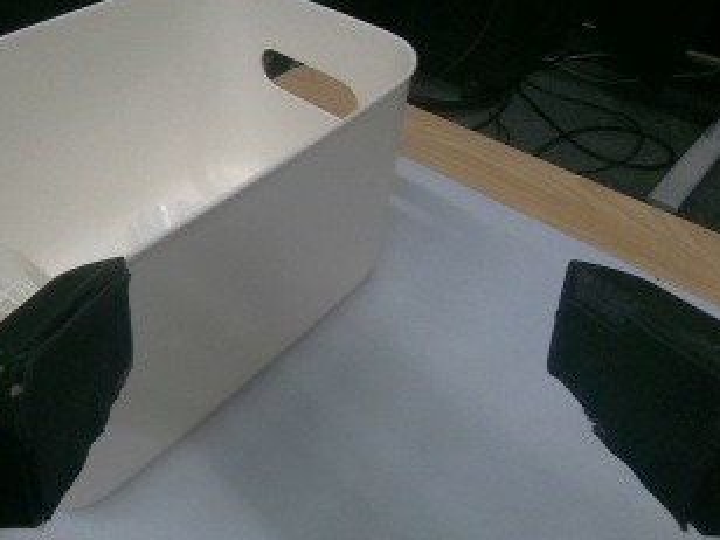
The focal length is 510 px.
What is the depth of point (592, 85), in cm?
159.6
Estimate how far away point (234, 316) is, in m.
0.225
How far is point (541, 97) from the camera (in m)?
1.580
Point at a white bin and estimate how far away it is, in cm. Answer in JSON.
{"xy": [99, 139], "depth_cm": 33.1}
